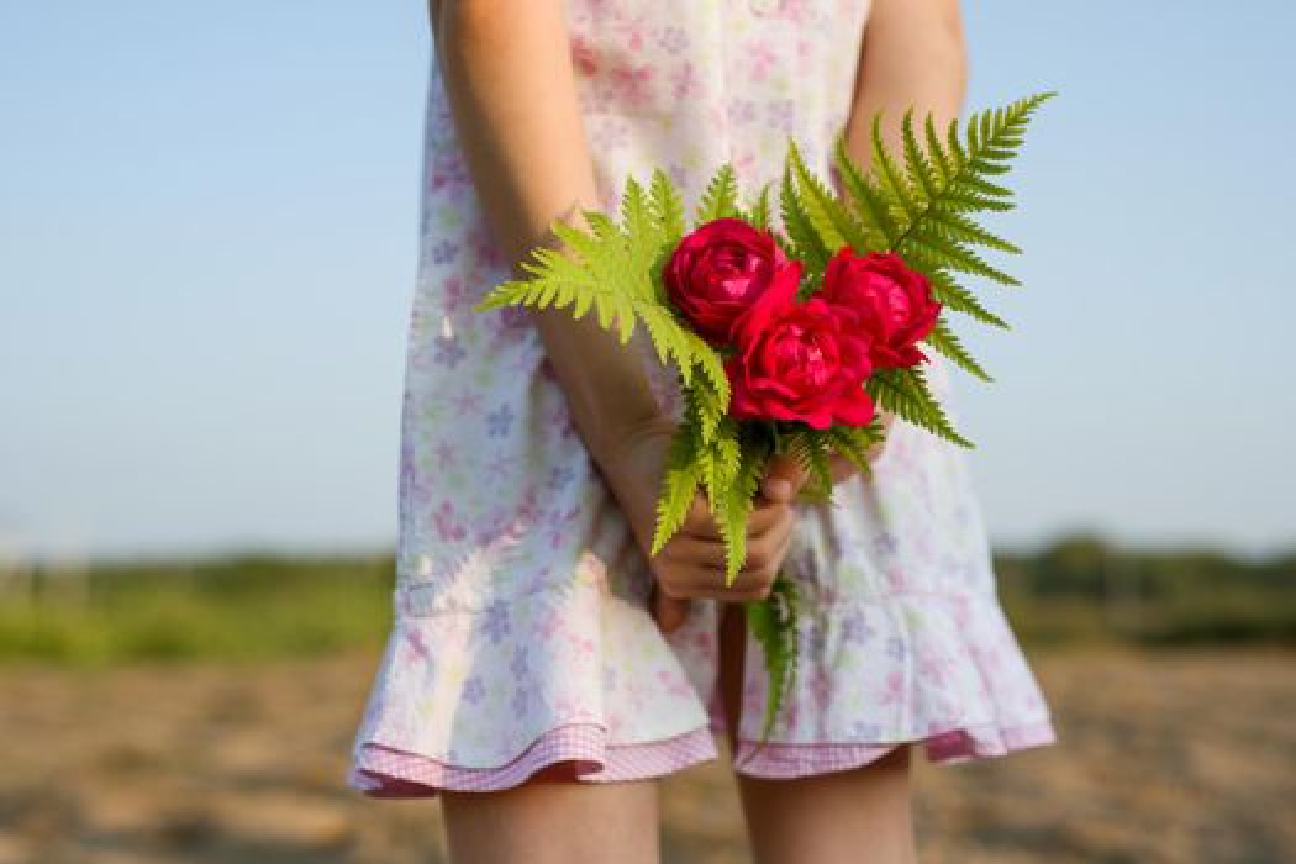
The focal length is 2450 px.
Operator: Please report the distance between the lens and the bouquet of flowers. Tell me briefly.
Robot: About 1.2 meters from the camera.
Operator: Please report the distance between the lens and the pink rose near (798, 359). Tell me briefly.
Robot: About 1.1 meters from the camera.
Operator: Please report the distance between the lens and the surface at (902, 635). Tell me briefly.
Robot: About 1.3 meters from the camera.
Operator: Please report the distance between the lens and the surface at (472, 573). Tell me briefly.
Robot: About 1.3 meters from the camera.
